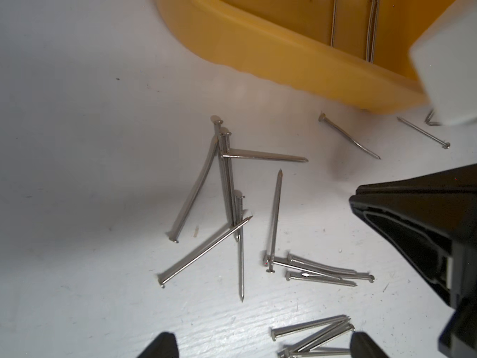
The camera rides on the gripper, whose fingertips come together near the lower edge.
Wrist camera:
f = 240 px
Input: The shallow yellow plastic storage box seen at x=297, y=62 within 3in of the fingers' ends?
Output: No
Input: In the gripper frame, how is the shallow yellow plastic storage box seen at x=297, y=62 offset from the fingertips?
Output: Right 0.7in, up 3.8in, forward 4.0in
